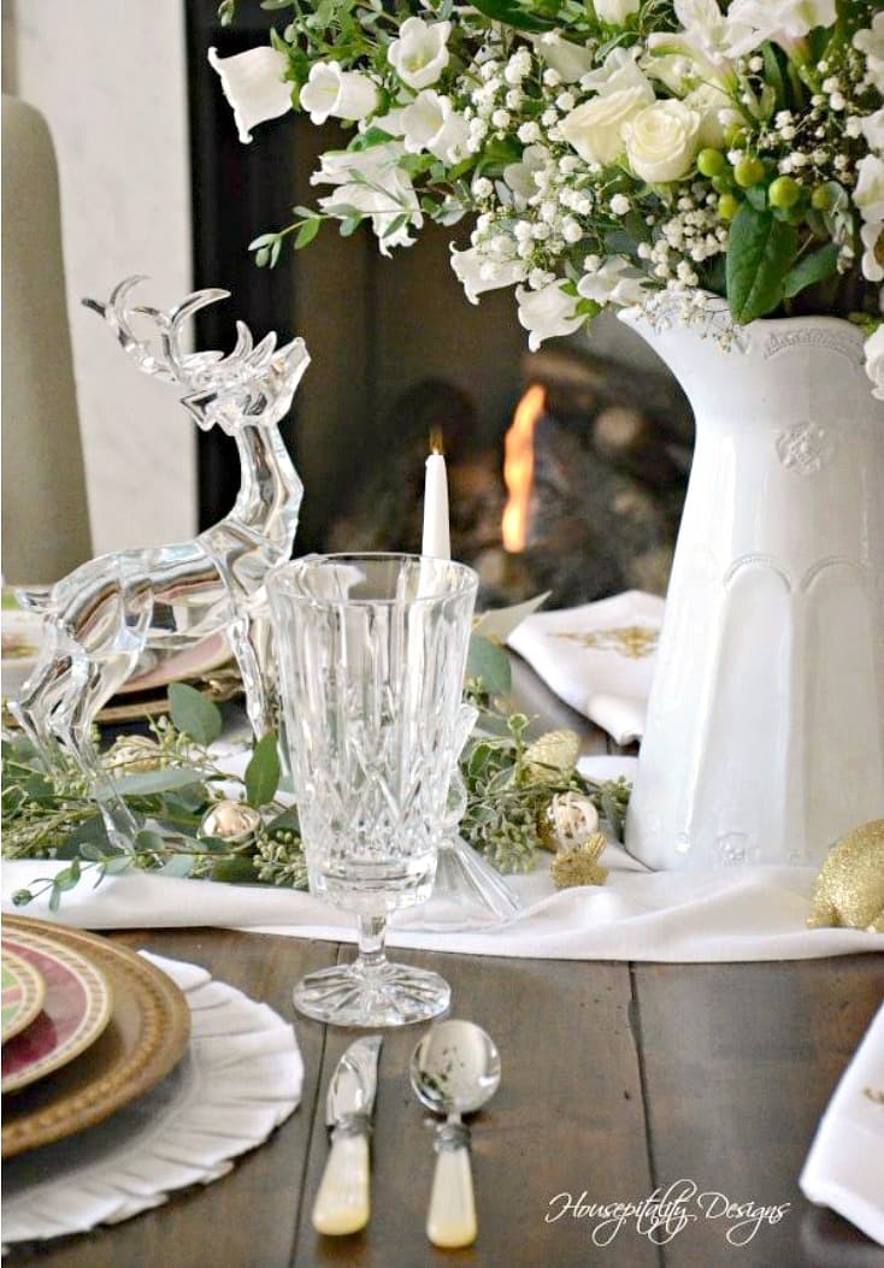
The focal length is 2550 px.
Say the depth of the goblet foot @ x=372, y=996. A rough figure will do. It's 112 centimetres away.
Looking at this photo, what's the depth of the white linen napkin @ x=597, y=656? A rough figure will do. 175 centimetres or so.
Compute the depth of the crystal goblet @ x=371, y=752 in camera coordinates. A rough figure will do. It's roughly 111 centimetres from the lens.
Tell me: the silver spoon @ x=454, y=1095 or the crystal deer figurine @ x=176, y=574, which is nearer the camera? The silver spoon.
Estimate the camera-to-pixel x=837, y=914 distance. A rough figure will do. It's 121 centimetres away.
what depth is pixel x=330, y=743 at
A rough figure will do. Depth: 111 centimetres.
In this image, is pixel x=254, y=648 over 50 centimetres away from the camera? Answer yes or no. yes
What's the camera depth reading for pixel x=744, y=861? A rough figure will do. Looks like 129 centimetres.
